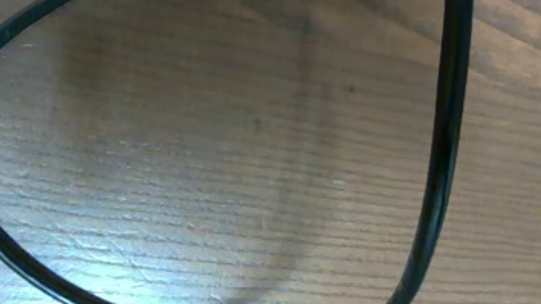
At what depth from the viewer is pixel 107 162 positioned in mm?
170

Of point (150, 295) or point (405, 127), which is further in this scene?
point (405, 127)

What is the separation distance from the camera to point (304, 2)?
0.18 m

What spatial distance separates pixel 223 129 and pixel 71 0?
0.205 feet

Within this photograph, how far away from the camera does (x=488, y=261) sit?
0.698ft

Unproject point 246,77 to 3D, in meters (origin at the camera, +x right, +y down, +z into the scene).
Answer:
(-0.008, -0.026, 0.180)

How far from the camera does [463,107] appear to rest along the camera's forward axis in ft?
0.67

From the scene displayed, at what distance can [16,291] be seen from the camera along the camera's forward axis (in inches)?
6.55

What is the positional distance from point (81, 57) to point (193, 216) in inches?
2.51

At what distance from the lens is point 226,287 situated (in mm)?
184

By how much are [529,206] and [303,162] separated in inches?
4.40

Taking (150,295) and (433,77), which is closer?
(150,295)

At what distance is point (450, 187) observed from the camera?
0.20 metres

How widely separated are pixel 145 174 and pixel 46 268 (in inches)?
1.72

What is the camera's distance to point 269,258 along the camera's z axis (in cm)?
18.7

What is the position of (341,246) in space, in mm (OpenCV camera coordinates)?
(28, 38, 194)

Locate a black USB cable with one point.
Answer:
(443,126)
